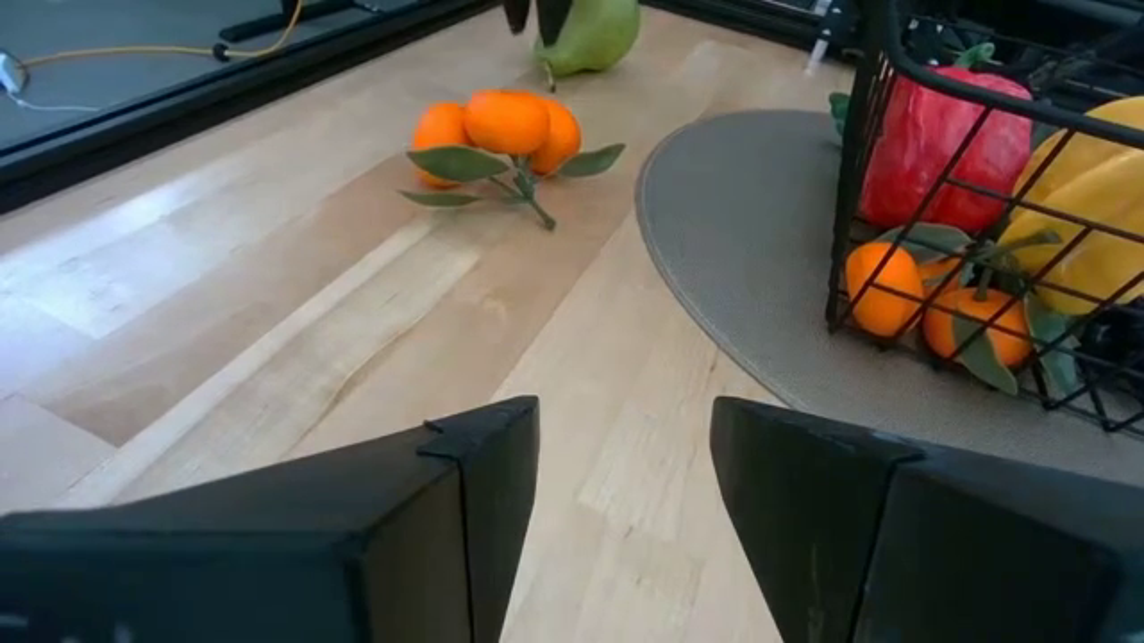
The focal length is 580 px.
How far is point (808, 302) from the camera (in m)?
0.301
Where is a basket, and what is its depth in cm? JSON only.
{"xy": [1078, 375], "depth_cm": 28.1}
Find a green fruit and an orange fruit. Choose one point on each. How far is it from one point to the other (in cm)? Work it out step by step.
Green fruit: pixel (601, 41), depth ≈ 45.1 cm
Orange fruit: pixel (506, 113), depth ≈ 29.0 cm
Difference across the image ≈ 12.8 cm
Depth difference = 45.1 - 29.0 = 16.1 cm
Total distance = √(difference across the image² + depth difference²) = √(12.8² + 16.1²) = 20.6 cm
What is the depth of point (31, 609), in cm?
3.8
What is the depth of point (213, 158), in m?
0.322
